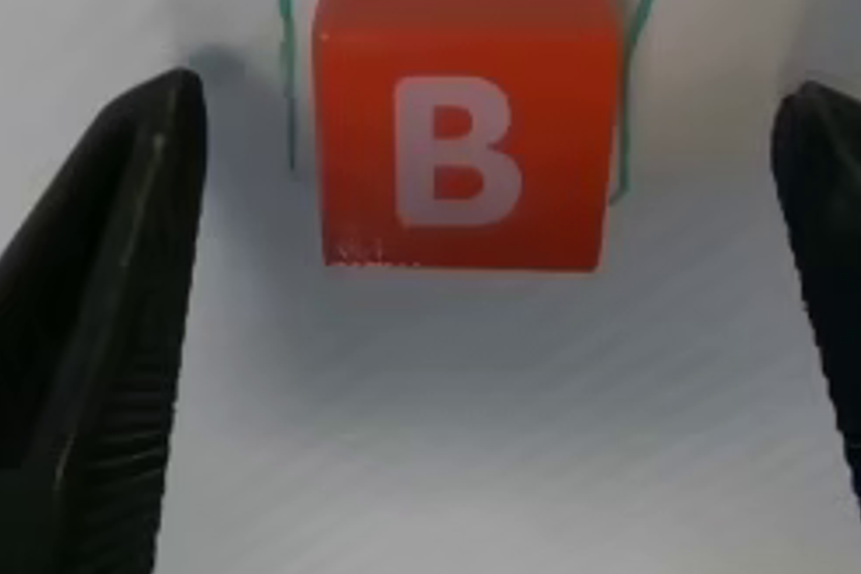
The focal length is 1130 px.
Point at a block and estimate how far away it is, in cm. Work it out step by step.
Location: (463, 57)
Edges: (316, 119), (614, 119)
Span in pixels = 614 − 316 = 298 px
Actual span ≈ 3.0 cm
Depth = focal length × actual span / span in pixels = 1130 × 3.0 / 298 = 11.4 cm
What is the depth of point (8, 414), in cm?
8.9
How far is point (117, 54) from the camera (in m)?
0.127
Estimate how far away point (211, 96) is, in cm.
12.9
